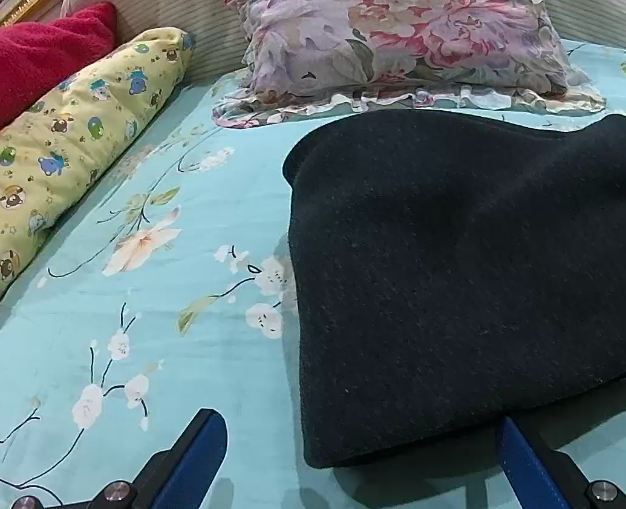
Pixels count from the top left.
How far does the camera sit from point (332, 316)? About 122mm.
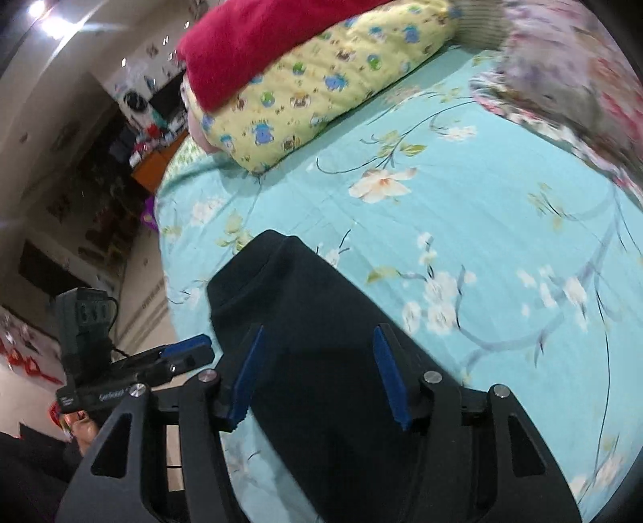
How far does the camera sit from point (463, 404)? About 64mm.
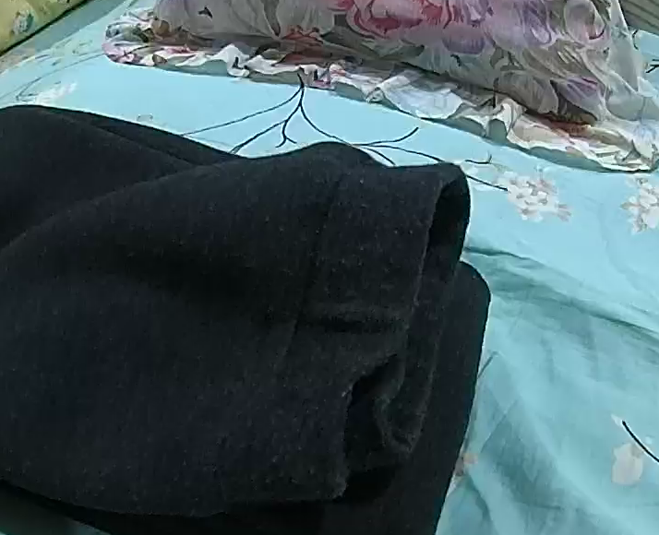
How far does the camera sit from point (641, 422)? About 184mm.
